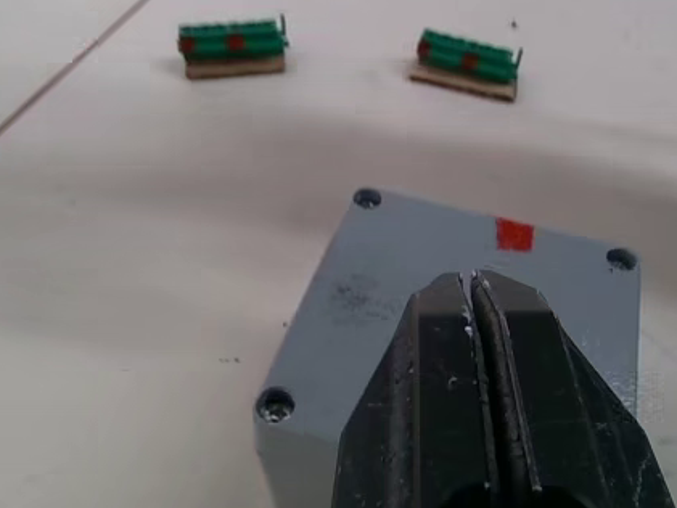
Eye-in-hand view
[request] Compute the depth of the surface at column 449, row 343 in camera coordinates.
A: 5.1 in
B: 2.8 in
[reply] B
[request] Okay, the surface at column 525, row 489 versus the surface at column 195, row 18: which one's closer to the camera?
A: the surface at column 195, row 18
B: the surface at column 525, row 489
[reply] B
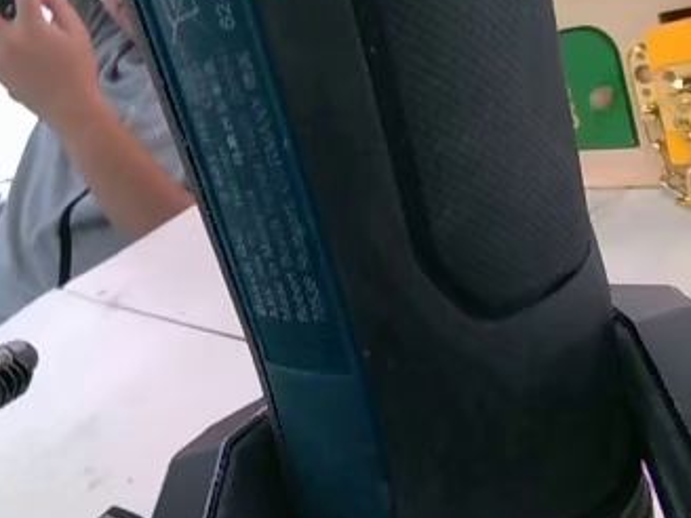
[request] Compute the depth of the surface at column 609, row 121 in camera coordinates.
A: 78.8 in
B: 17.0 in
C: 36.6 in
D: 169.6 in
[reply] B
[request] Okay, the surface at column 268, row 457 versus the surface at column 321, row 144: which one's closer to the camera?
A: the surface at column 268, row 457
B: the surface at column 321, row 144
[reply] B
